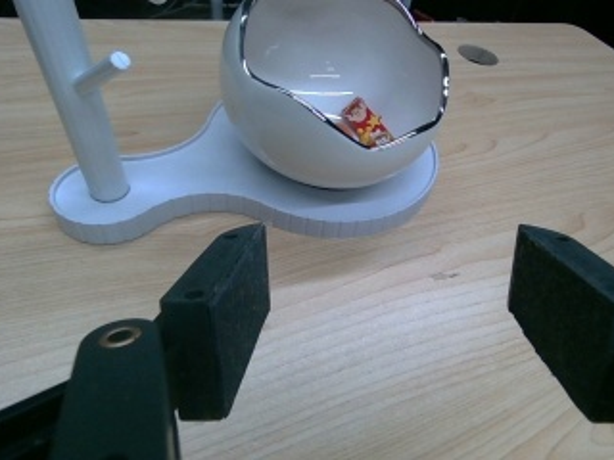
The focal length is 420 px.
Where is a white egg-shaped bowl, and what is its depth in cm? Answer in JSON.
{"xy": [315, 52], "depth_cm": 28.1}
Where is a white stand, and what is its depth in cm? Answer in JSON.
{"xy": [118, 196], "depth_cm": 22.9}
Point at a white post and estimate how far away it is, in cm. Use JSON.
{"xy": [50, 20], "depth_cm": 16.0}
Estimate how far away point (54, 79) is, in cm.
17.6
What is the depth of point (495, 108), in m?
0.408
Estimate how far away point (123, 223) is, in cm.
22.1
